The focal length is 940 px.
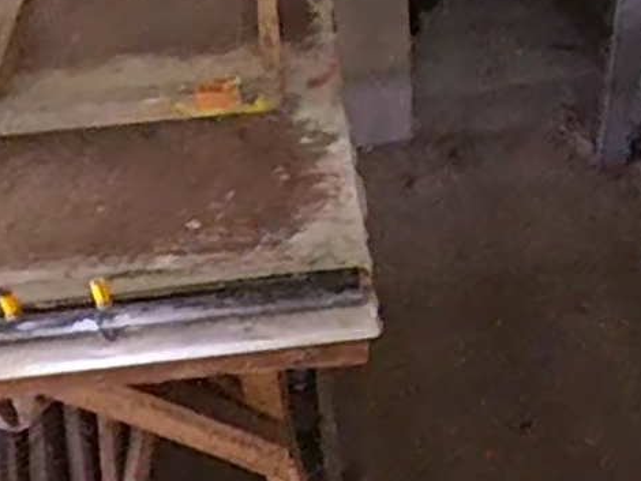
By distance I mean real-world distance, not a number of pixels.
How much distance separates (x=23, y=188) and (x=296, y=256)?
13.48 inches

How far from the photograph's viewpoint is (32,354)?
95.0cm

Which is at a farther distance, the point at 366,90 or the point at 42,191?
the point at 366,90

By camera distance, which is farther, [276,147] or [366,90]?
[366,90]

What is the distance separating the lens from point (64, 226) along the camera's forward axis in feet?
3.48

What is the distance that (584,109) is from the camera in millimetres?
2112

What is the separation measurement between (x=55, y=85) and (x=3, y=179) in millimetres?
146

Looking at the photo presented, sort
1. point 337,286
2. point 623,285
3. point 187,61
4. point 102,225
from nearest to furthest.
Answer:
point 337,286 → point 102,225 → point 187,61 → point 623,285

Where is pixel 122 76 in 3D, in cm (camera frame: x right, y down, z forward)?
(-24.9, -20.6, 118.4)

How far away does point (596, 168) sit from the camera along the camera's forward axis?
209.6 centimetres

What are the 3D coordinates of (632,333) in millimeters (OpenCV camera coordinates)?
(629, 187, 1893)

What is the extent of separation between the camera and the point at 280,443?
1117mm

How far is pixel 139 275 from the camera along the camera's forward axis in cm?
97.9

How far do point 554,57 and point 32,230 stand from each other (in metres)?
1.48

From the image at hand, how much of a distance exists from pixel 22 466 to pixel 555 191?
1.21 metres

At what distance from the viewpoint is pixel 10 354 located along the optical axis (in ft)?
3.11

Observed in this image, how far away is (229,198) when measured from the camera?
106.5 cm

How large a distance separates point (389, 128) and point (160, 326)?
1.16 metres

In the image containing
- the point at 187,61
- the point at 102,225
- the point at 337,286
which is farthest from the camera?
the point at 187,61

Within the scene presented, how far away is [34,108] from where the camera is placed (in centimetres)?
114.7

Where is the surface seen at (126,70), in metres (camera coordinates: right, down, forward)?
(-0.247, -0.217, 1.198)

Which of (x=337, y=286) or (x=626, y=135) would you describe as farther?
(x=626, y=135)

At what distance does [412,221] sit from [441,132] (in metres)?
0.20
